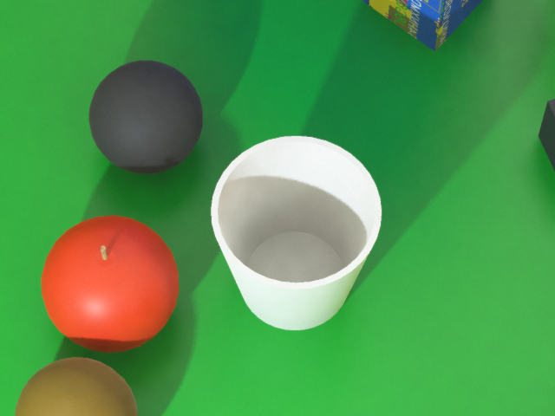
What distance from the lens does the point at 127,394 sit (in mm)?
820

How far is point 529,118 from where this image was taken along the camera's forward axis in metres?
0.930

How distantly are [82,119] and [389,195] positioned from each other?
0.535ft

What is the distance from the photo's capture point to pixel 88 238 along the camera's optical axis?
2.740 ft

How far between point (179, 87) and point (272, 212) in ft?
0.249

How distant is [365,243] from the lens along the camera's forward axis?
831mm

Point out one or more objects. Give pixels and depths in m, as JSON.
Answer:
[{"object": "ball", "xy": [146, 117], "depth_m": 0.869}]

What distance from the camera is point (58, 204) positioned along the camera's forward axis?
908mm

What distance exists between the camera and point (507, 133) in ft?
3.040

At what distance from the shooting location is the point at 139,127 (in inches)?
34.26

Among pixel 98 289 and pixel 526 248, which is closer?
pixel 98 289

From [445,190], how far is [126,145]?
0.164m

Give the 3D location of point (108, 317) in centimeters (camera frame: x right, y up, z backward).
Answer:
(-7.7, -5.0, -82.7)

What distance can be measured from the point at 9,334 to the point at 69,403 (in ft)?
0.290

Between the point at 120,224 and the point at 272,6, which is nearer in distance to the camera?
the point at 120,224

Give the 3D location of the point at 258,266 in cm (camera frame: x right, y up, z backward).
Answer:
(-0.9, -2.9, -88.9)

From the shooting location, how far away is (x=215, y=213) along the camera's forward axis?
82.1 centimetres

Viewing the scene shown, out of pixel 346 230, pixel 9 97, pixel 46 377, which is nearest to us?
pixel 46 377
